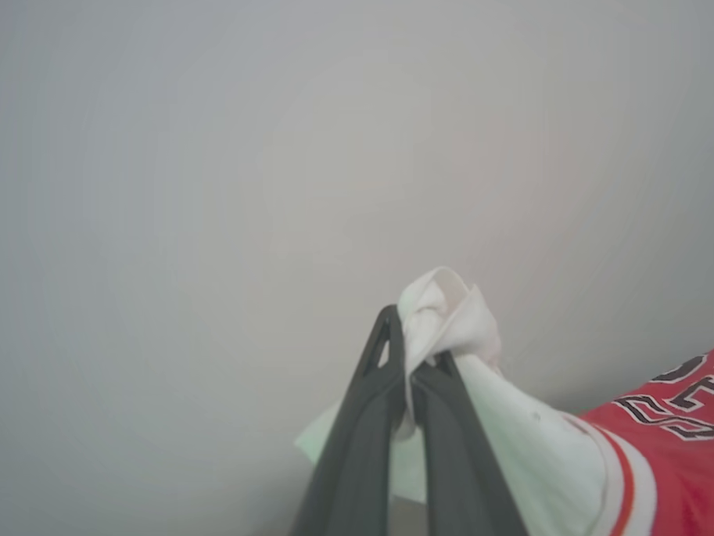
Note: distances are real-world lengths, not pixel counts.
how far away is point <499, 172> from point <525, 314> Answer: around 8.5 in
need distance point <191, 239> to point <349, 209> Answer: around 6.6 in
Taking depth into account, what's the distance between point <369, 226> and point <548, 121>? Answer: around 9.1 in
